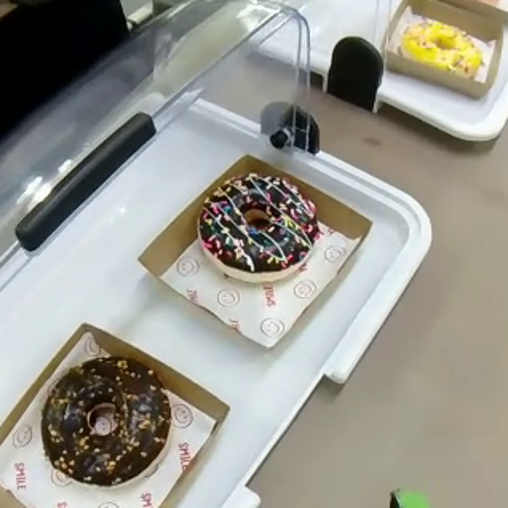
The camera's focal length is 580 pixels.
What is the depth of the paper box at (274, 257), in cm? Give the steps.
Real span ≈ 13.0 cm
Opposite edges: (191, 202), (325, 291)
Span in pixels = √((325 − 191)² + (291 − 202)²) = 161 px
Distance from the camera = focal length × real span ÷ span in pixels = 580 × 13.0 ÷ 161 = 46.8 cm
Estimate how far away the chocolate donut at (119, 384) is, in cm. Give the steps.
Real span ≈ 8.8 cm
Opposite edges: (106, 358), (106, 486)
Span in pixels = 486 − 358 = 128 px
Distance from the camera = focal length × real span ÷ span in pixels = 580 × 8.8 ÷ 128 = 39.9 cm
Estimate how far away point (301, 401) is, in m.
0.40
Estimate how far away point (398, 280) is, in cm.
43.1
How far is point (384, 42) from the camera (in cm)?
55.4
